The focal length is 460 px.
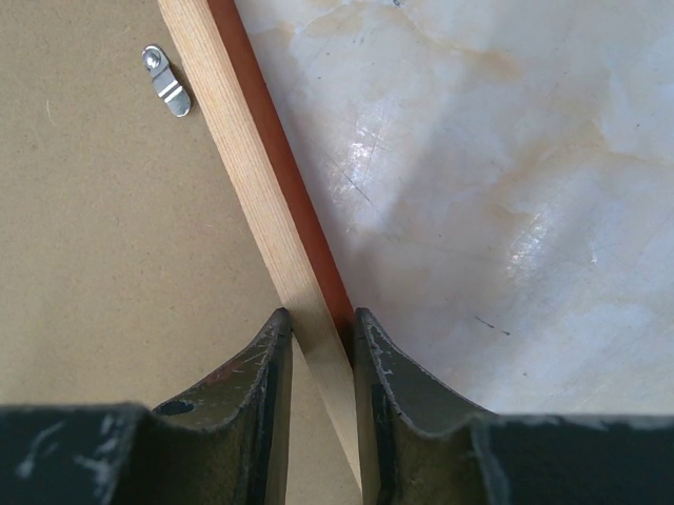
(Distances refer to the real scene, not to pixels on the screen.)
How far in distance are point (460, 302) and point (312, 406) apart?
0.066 metres

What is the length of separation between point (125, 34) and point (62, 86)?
3.0cm

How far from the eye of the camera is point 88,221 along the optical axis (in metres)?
0.163

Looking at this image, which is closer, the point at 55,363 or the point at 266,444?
the point at 266,444

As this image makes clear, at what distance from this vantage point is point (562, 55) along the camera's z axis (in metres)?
0.118

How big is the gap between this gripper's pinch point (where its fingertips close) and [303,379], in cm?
2.9

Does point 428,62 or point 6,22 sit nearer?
point 428,62

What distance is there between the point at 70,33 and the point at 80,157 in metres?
0.039

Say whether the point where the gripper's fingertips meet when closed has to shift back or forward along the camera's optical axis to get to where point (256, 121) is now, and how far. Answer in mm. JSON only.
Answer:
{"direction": "back", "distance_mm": 20}

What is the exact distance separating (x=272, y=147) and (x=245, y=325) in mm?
65

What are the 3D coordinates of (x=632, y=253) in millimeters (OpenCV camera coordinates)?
(83, 0, 127)

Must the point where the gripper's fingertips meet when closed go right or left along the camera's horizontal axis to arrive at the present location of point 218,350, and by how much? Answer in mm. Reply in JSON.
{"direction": "left", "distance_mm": 40}

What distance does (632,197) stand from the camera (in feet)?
0.403

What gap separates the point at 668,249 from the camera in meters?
0.124

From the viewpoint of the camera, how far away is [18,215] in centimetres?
17.1

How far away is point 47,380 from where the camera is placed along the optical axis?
0.194 meters

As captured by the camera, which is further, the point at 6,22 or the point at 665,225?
the point at 6,22

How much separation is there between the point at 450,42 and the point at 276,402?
103 mm

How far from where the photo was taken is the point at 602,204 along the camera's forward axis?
0.411 ft

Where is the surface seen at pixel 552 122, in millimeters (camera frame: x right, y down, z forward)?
(58, -35, 123)

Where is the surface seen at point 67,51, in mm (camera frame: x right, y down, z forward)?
(-88, -66, 147)

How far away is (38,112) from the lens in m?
0.156

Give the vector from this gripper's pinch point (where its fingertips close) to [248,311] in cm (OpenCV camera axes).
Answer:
(-2.8, -0.1, 1.1)

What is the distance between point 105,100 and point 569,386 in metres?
0.175

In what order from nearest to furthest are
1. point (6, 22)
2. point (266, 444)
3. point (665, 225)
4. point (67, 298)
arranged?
point (266, 444) → point (665, 225) → point (6, 22) → point (67, 298)

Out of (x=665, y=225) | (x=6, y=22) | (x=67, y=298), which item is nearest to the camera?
(x=665, y=225)

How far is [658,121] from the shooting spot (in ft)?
0.381
